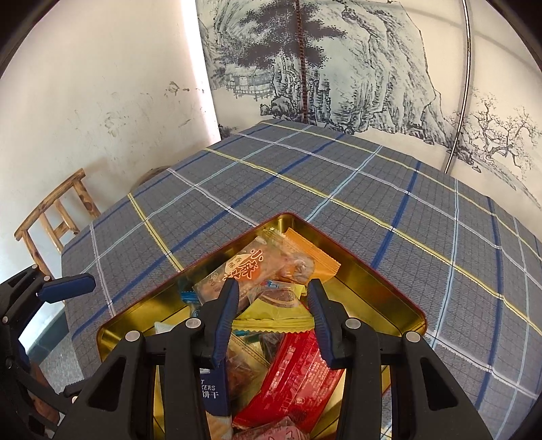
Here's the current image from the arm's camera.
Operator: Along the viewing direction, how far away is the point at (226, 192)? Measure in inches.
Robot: 13
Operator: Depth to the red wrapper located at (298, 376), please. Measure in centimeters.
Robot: 12
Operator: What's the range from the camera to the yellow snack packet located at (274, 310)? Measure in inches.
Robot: 4
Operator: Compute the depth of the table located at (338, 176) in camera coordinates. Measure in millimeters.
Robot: 343
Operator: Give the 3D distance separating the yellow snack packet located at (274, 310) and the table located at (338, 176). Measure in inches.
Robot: 12
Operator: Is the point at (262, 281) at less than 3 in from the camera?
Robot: nope
